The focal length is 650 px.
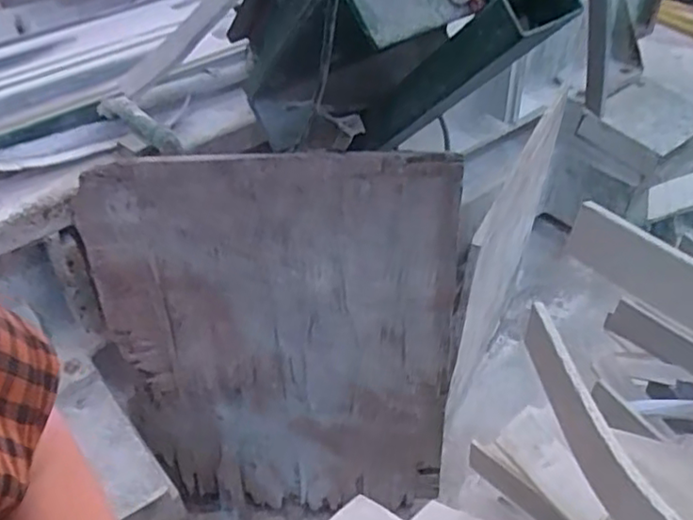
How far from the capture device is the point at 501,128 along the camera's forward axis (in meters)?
1.656

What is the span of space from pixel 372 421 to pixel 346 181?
49.9 centimetres

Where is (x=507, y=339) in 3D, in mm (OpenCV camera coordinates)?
(405, 200, 1613)

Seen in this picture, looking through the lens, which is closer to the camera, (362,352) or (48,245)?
(48,245)

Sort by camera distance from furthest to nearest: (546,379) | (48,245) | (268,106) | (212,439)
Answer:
1. (212,439)
2. (48,245)
3. (268,106)
4. (546,379)

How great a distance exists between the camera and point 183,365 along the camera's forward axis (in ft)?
3.568

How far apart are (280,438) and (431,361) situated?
1.081ft

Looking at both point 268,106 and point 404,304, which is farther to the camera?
point 404,304

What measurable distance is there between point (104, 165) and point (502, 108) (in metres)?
0.963

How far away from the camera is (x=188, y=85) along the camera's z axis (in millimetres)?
1061

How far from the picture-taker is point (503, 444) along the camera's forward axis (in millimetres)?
374

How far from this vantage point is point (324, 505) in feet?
4.130

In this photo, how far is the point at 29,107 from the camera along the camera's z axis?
0.964 meters

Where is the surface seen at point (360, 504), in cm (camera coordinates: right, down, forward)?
(0.7, 12.9, 33.7)

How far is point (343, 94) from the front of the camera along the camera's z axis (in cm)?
98.9

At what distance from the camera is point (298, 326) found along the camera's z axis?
1.025m

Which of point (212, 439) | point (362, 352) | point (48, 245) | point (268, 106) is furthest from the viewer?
point (212, 439)

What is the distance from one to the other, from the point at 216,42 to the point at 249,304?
47.1 cm

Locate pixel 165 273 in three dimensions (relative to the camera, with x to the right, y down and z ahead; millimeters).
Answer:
(-273, 21, 980)

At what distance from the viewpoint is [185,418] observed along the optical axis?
1172 mm

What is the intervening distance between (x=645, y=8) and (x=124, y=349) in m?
1.752

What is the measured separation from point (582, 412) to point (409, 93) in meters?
0.611

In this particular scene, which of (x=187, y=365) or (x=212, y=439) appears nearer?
(x=187, y=365)
